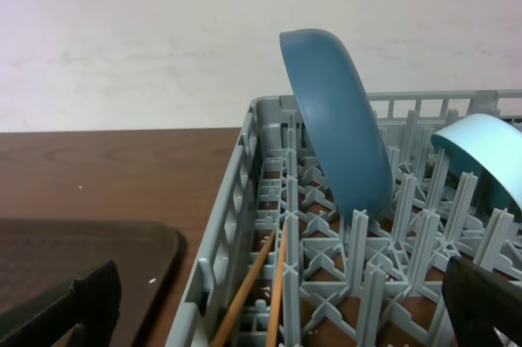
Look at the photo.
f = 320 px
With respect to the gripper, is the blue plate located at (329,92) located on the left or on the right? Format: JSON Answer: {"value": "right"}
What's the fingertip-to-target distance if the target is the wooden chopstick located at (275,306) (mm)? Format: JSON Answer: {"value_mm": 173}
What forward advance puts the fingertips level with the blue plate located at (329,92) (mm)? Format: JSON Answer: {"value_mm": 158}
